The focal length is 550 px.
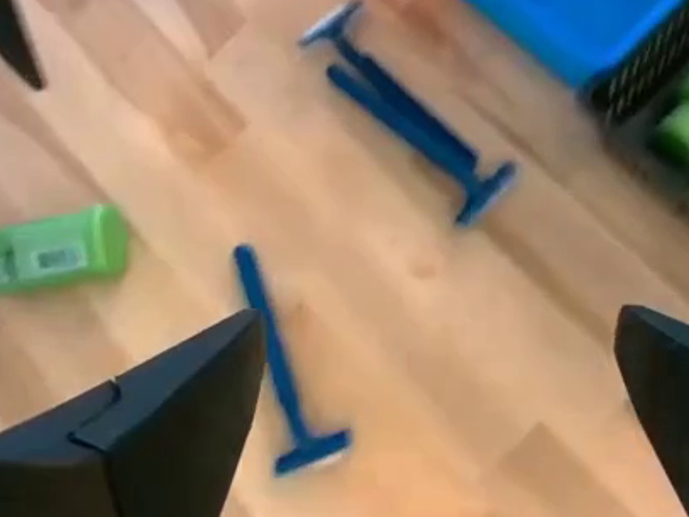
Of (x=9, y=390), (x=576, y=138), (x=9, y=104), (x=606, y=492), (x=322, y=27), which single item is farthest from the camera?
(x=9, y=104)

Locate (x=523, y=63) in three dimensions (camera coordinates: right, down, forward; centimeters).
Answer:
(9.4, -10.2, 27.8)

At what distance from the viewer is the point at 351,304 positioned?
28.2 cm

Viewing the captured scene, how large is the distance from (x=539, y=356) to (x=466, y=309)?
0.134ft

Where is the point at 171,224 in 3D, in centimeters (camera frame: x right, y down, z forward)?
(-9.4, -1.9, 31.6)

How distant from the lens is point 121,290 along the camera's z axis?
0.318 metres

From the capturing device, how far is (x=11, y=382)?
326 mm

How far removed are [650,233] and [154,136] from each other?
0.272 meters

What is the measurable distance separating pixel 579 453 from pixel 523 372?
0.043m

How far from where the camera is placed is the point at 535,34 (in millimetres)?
238

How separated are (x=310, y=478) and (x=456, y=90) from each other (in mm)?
210

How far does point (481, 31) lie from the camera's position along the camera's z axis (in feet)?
0.940

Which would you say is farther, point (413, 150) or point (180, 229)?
point (180, 229)

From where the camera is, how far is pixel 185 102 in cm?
32.6

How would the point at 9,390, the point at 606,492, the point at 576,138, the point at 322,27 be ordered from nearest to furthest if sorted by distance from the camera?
the point at 606,492 < the point at 576,138 < the point at 322,27 < the point at 9,390

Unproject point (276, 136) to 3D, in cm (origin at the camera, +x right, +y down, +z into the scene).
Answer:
(-3.6, -6.7, 30.8)

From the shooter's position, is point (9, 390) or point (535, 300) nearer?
point (535, 300)

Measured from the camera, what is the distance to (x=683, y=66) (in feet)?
0.823

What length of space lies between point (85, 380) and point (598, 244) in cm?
27.7

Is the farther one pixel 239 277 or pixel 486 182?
pixel 239 277

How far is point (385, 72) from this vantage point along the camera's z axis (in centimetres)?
28.9

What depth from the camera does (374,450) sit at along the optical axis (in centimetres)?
26.8

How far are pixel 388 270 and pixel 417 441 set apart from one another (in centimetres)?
8.4
